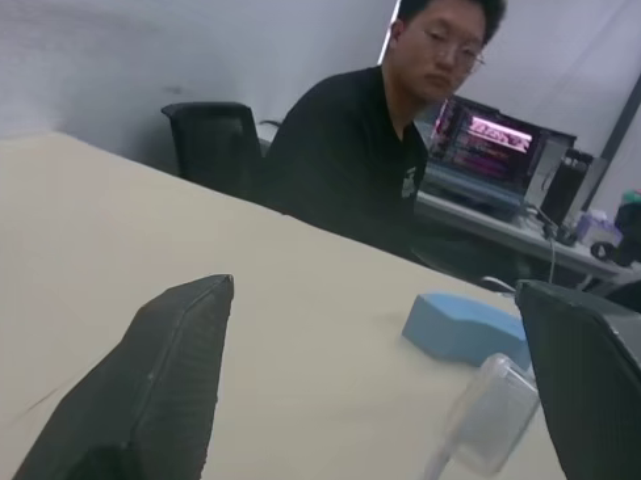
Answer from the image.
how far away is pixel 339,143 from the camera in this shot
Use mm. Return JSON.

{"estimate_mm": 954}

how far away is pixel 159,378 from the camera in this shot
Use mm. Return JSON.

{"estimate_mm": 65}

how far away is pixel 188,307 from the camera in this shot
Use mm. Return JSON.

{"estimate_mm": 80}

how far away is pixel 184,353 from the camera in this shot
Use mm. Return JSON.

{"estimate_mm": 73}

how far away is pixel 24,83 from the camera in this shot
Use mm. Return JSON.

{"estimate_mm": 817}

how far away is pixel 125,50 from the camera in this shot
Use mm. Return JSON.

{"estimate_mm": 972}

